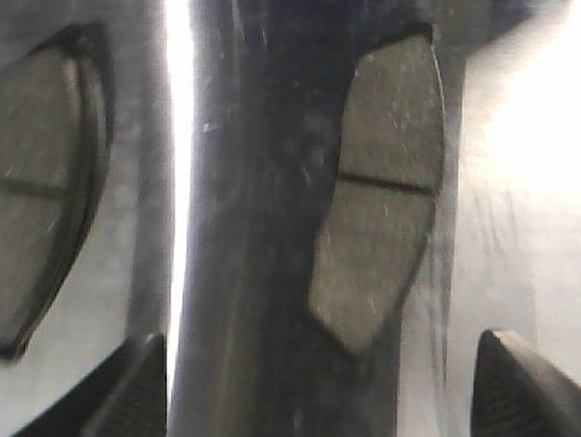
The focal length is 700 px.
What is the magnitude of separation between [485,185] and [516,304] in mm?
39

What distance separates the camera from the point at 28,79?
0.247 meters

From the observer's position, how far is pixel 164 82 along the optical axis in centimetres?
24.7

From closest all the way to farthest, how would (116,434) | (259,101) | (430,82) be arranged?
(116,434) < (430,82) < (259,101)

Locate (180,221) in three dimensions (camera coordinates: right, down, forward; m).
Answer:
(-0.038, 0.001, 0.245)

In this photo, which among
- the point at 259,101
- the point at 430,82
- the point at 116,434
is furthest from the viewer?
the point at 259,101

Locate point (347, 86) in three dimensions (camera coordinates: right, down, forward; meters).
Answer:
(0.019, -0.044, 0.232)

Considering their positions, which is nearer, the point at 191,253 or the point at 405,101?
the point at 405,101

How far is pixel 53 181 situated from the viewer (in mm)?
239

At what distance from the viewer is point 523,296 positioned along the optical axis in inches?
8.70

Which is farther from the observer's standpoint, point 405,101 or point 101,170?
point 101,170

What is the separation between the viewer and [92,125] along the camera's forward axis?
0.242 meters

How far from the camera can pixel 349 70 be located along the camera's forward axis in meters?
0.233

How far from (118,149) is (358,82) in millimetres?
87

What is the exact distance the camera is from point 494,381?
0.337 ft

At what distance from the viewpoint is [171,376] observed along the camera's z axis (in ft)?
0.804

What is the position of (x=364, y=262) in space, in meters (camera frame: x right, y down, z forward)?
(0.023, 0.014, 0.220)

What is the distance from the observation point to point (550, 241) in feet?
0.720

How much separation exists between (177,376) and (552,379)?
0.561ft

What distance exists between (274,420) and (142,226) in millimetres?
81

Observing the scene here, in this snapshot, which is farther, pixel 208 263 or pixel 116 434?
pixel 208 263

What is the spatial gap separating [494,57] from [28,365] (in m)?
0.192

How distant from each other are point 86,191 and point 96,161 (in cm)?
1.1
